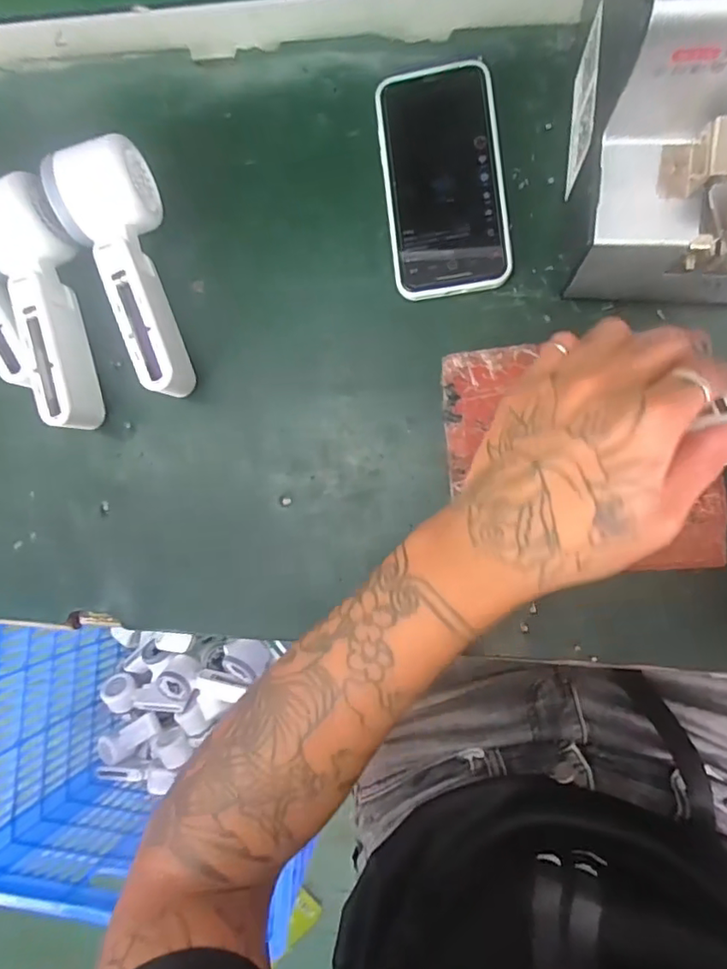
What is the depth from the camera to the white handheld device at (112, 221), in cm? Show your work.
Opposite edges: (73, 146), (195, 389)
Physical size across the line of sight ≈ 18.0 cm
Size in pixels = √((195 − 73)² + (389 − 146)²) = 272 px
Focal length ≈ 560 px
Distance from the camera = focal length × physical size ÷ size in pixels = 560 × 18.0 ÷ 272 = 37.1 cm
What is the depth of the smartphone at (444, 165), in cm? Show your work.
Opposite edges: (430, 68), (458, 295)
Physical size across the line of sight ≈ 14.7 cm
Size in pixels = √((458 − 430)² + (295 − 68)²) = 229 px
Distance from the camera = focal length × physical size ÷ size in pixels = 560 × 14.7 ÷ 229 = 35.9 cm
